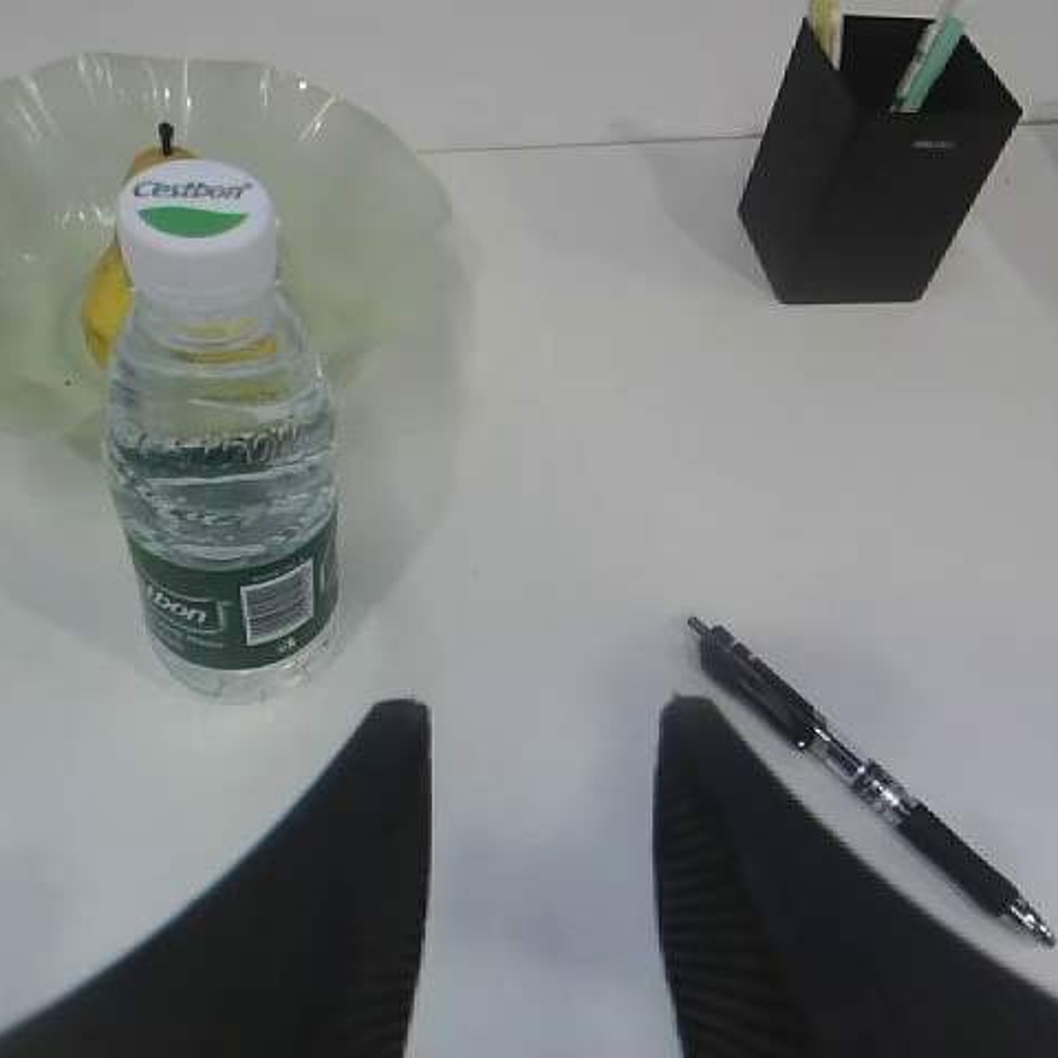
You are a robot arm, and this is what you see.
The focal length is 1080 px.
[request] Moving the pen holder at x=858, y=199 the greatest distance sideways to touch a side border, which border, right or left, would it touch? Answer in JSON.
[reply] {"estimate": "left"}
[request] If the arm must stay on the far side of the black pen at x=726, y=660 from the green-bodied pen at x=942, y=38, which side of the black pen at x=726, y=660 should it be on, left or right? Answer in JSON.
[reply] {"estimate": "left"}
[request] Which way, left or right, should the view swing so the shot moves off the green-bodied pen at x=942, y=38 and onto the bottle at x=221, y=413? Answer in JSON.
[reply] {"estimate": "left"}
[request] If the picture were gradually cropped from its right side, which of the bottle at x=221, y=413 or the black pen at x=726, y=660 would survive longer? Answer in JSON.
[reply] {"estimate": "the bottle"}
[request] Would a gripper nudging the pen holder at x=858, y=199 straight to the image's closest side edge push it left or right? Answer in JSON.
[reply] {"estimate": "right"}
[request] Pulled directly away from the camera, would the green-bodied pen at x=942, y=38 lead the way ahead of the bottle at x=221, y=413? Answer in JSON.
[reply] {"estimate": "yes"}
